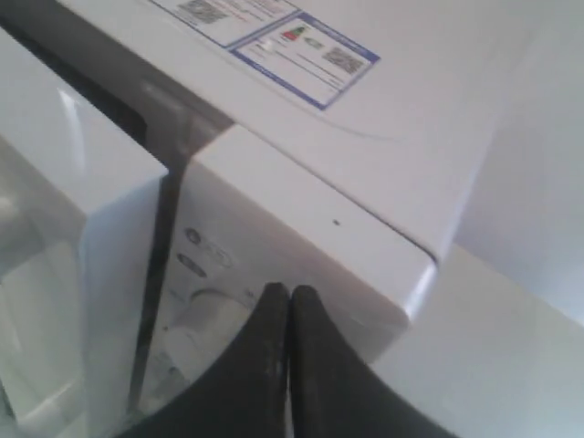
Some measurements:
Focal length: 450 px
**Question:** The spot at pixel (418, 219) further away than the spot at pixel (473, 286)? Yes or no?
**Answer:** no

**Question:** How far is the spot at pixel (239, 140) to the spot at pixel (473, 328)?
**Answer:** 40.3 centimetres

**Question:** Which is nearer to us in this shot, the spot at pixel (239, 140) or the spot at pixel (473, 328)?
**Answer:** the spot at pixel (239, 140)

**Question:** Check whether the distance from the camera to the spot at pixel (414, 176) is below 31 centimetres. Yes or no?
**Answer:** yes

**Question:** From this vantage point, how far off is the spot at pixel (386, 146)?
**Answer:** 16.9 centimetres

**Question:** distance camera the spot at pixel (270, 160)
**Answer:** 14.6 centimetres

**Question:** Not the pixel distance, the real one: how far is the spot at pixel (414, 176) from the spot at pixel (473, 286)?
**Answer:** 38.9 centimetres

